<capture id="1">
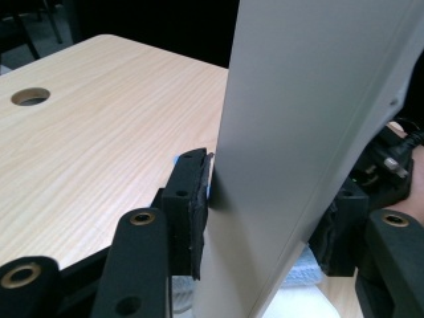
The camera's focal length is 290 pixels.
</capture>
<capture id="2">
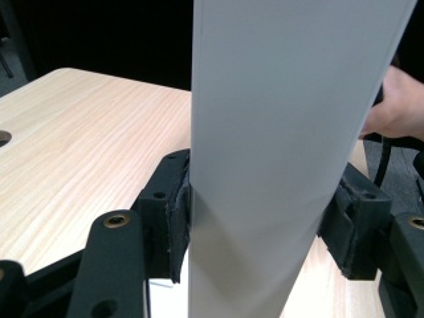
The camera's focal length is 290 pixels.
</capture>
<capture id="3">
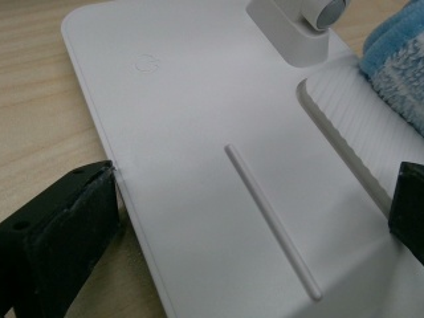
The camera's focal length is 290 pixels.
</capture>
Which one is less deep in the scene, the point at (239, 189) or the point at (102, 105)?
It's the point at (239, 189).
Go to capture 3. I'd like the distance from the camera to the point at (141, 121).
About 9.5 cm.
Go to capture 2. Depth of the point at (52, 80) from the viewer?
Roughly 56.0 cm from the viewpoint.
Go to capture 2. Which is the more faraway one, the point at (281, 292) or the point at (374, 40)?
The point at (281, 292) sits farther back.
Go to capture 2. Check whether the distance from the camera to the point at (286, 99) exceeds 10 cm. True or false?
False.
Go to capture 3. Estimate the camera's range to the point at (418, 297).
I'd say 7.9 cm.
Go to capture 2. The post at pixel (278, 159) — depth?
Around 7.7 cm.
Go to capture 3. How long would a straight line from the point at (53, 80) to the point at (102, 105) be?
About 3.8 cm.
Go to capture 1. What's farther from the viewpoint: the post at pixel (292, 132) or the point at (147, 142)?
The point at (147, 142).
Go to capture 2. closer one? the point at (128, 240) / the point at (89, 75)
The point at (128, 240), by the look of it.
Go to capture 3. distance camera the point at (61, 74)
That's 12.9 cm.
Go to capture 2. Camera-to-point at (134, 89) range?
I'd say 54.5 cm.
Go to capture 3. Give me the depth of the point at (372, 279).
Maybe 7.9 cm.
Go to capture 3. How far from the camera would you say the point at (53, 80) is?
That's 12.7 cm.
